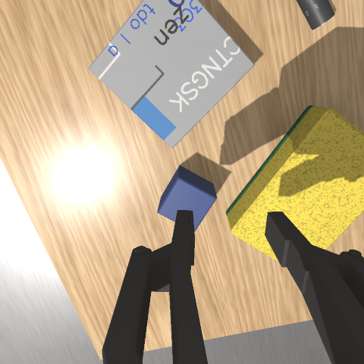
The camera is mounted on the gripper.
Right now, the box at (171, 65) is 10.1 cm from the gripper tips.
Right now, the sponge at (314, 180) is 6.9 cm from the gripper tips.
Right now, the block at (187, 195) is 4.2 cm from the gripper tips.
